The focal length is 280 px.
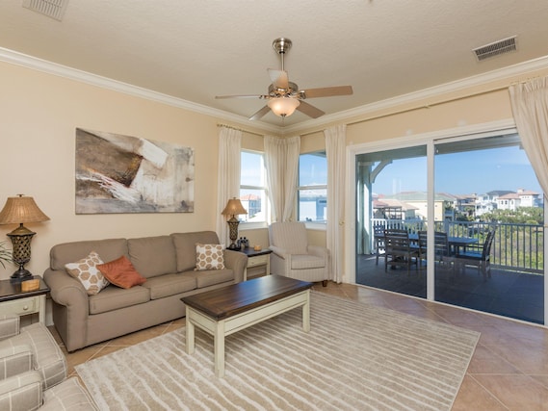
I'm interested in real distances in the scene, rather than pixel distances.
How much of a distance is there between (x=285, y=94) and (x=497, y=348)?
3.03m

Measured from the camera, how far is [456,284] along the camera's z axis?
383 cm

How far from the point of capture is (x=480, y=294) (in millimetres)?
3647

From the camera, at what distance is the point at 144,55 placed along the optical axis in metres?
2.93

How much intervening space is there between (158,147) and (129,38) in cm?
156

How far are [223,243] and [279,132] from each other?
8.26ft

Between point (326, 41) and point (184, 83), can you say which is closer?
point (326, 41)

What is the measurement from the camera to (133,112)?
3.75 m

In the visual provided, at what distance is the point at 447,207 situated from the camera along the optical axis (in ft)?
12.6

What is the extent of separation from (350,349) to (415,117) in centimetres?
321

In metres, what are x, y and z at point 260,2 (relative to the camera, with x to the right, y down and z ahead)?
(-0.10, -1.56, 2.19)

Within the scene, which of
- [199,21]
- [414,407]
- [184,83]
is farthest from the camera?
[184,83]

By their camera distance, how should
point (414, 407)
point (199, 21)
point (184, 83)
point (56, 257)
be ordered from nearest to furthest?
1. point (414, 407)
2. point (199, 21)
3. point (56, 257)
4. point (184, 83)

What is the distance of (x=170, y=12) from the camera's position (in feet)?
7.51

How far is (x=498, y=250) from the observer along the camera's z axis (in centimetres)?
349

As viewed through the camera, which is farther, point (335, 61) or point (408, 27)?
point (335, 61)

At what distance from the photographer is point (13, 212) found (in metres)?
2.60

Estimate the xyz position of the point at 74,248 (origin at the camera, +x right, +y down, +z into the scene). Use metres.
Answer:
(-2.19, 0.47, 3.09)

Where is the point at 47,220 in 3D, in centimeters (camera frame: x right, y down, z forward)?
(-240, 16, 298)

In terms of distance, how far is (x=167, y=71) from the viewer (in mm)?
3293

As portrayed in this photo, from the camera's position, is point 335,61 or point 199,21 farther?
point 335,61

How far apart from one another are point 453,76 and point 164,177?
155 inches

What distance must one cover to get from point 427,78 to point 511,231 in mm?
2080
